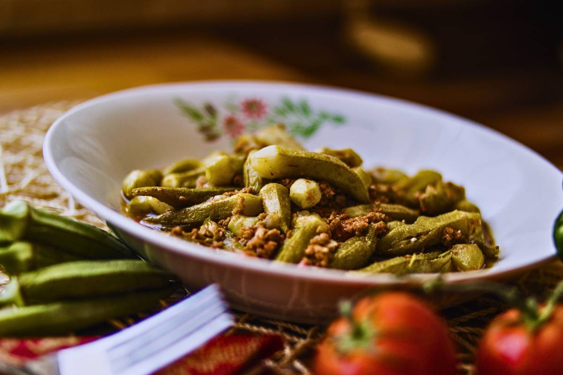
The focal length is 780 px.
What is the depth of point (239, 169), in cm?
33.2
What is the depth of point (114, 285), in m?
0.263
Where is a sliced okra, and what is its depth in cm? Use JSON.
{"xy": [308, 168], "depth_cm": 31.1}
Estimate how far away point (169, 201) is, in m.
0.313
